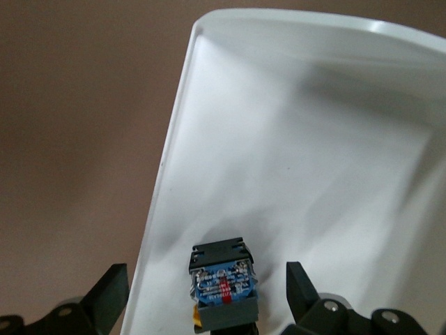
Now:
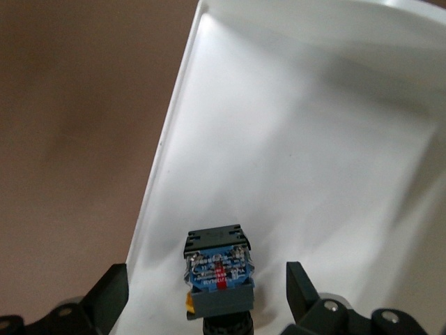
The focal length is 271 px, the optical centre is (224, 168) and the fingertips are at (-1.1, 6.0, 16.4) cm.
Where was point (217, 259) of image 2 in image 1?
[221, 275]
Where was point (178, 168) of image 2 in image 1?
[179, 186]
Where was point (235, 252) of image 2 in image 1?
[239, 267]
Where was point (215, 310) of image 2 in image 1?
[221, 324]
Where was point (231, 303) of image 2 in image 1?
[236, 316]
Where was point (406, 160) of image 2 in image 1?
[404, 164]
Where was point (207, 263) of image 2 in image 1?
[212, 279]
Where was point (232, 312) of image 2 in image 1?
[238, 324]
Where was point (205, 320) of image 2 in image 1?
[212, 333]
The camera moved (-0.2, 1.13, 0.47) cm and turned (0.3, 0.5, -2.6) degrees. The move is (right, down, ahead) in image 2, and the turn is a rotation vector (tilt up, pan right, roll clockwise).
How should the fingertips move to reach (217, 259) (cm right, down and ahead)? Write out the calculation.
In image 1: (221, 275)
Lens distortion: small
Without the rotation = (221, 275) rotated by (-0.3, -0.5, 2.6) degrees = (214, 276)
Shift in y = 276 - 259 = 17 px
Pixels from centre = 276 - 168 = 108 px
Depth = (focal length * move down - pixels from centre * move ahead) / shift = (271 * 1.13 - 108 * 0.47) / 17 = (306.23 - 50.76) / 17 = 255.47 / 17 = 15.0 cm
Right of the camera = (x - centre x) * depth / focal length = (217 - 224) * 15.0 / 271 = -0.4 cm
Down from the camera = (y - centre y) * depth / focal length = (259 - 168) * 15.0 / 271 = 5.0 cm
Offset = (right, down, depth) - fingertips = (-0.4, 5.0, 15.0) - (-1.1, 6.0, 16.4) = (0.7, -1.0, -1.4) cm
Between the fingers? maybe
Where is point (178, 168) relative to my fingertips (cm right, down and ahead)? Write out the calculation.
In image 1: (179, 186)
Lens distortion: small
Without the rotation = (179, 186) rotated by (-0.3, -0.5, 2.6) degrees = (176, 185)
Shift in y = 185 - 168 = 17 px
Pixels from centre = 185 - 168 = 17 px
Depth = (focal length * move down - pixels from centre * move ahead) / shift = (271 * 1.13 - 17 * 0.47) / 17 = (306.23 - 7.99) / 17 = 298.24 / 17 = 17.5 cm
Right of the camera = (x - centre x) * depth / focal length = (178 - 224) * 17.5 / 271 = -3.0 cm
Down from the camera = (y - centre y) * depth / focal length = (168 - 168) * 17.5 / 271 = 0.0 cm
Offset = (right, down, depth) - fingertips = (-3.0, 0.0, 17.5) - (-1.1, 6.0, 16.4) = (-1.9, -6.0, 1.1) cm
Between the fingers? no
